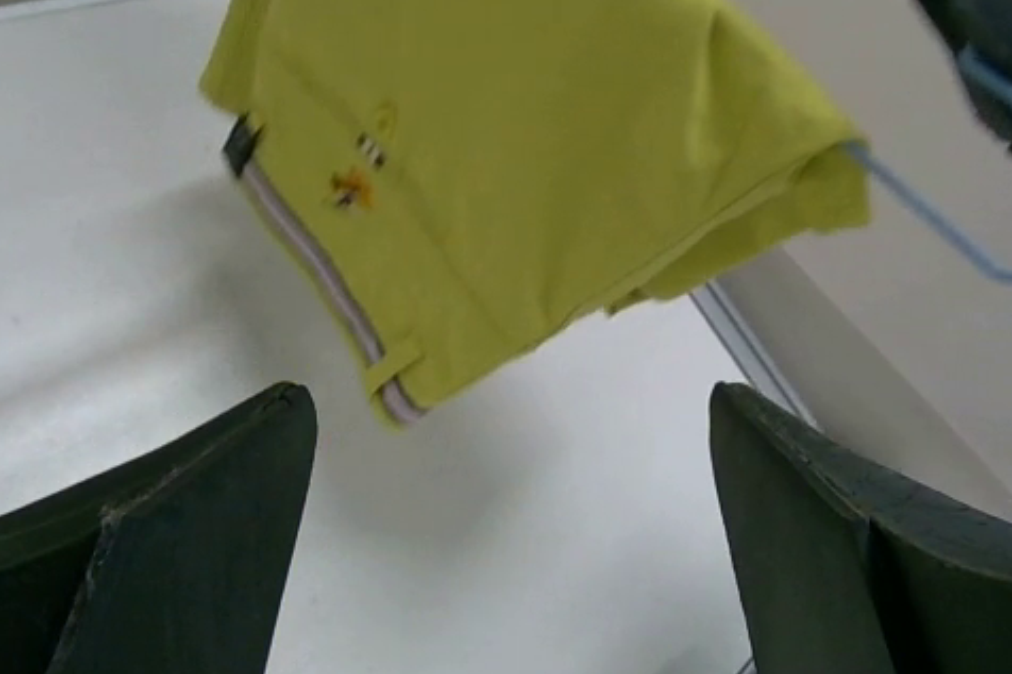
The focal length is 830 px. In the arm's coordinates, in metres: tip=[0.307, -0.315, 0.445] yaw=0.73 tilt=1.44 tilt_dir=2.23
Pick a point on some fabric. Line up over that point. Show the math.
Fabric: pixel (524, 126)
Where the gripper would land: (185, 668)
Offset right in the image ≈ 0.064 m
Offset up in the image ≈ 0.193 m
Image right, in the arm's axes = (cos(yaw), sin(yaw)) = (cos(0.73), sin(0.73)) = (0.745, 0.667)
Image up, in the arm's axes = (-sin(yaw), cos(yaw)) = (-0.667, 0.745)
Move = offset right × image right + offset up × image up = 0.064 × (0.745, 0.667) + 0.193 × (-0.667, 0.745) = (-0.081, 0.186) m
New position = tip + move = (0.307, -0.315) + (-0.081, 0.186) = (0.226, -0.129) m
Distance to move = √((-0.081)² + 0.186²) = 0.203 m
Lined up before moving (within 0.02 m)? 0.203 ≥ 0.02, so no
